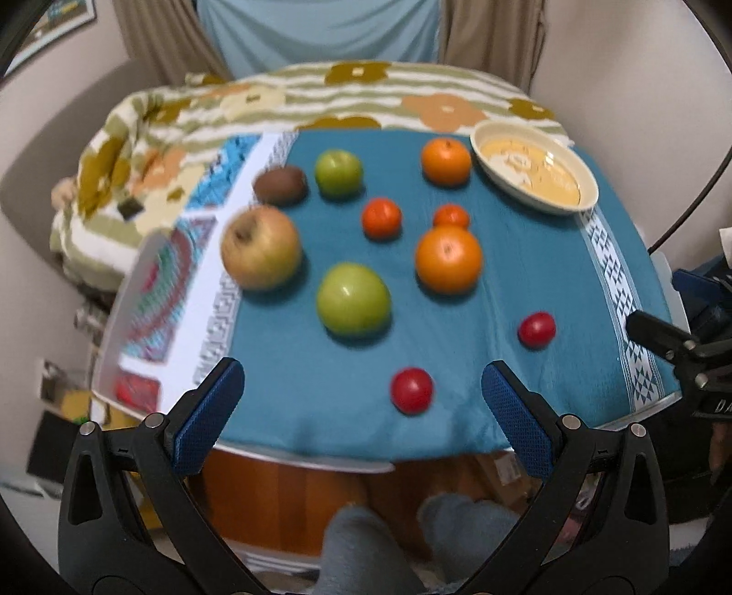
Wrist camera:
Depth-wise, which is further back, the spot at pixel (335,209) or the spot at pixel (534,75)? spot at pixel (534,75)
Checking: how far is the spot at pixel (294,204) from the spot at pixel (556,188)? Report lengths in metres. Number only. 0.347
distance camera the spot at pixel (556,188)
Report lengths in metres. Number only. 0.309
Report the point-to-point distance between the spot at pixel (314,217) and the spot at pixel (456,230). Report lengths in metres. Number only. 0.150
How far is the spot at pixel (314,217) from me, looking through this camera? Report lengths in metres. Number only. 0.293
